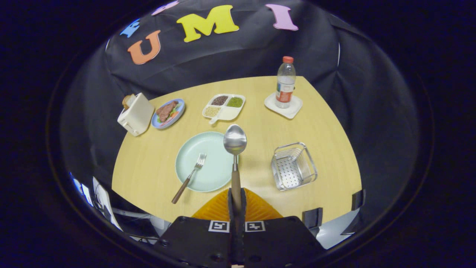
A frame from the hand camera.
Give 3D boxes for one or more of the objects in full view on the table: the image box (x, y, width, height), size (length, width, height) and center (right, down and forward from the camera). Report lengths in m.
- white divided dish: [202, 94, 43, 30]; [0.162, 0.139, 0.017]; [-0.060, -0.107, 0.472] m

